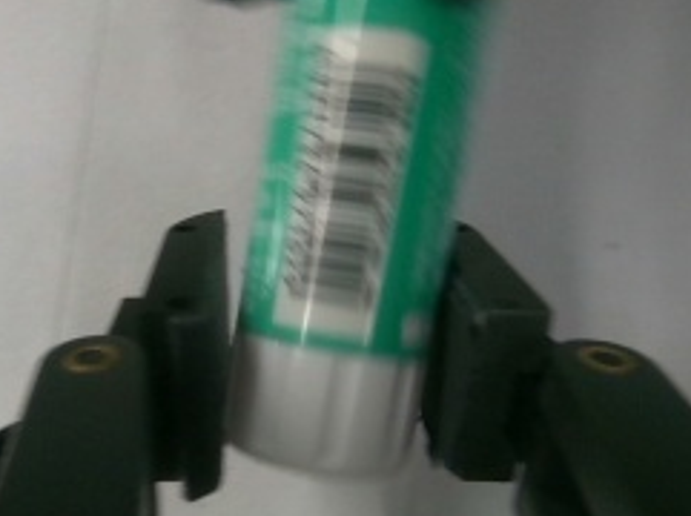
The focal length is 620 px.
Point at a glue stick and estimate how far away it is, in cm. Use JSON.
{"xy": [379, 44], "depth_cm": 7.4}
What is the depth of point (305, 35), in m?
0.08
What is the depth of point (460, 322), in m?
0.08
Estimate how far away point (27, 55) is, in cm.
18.5
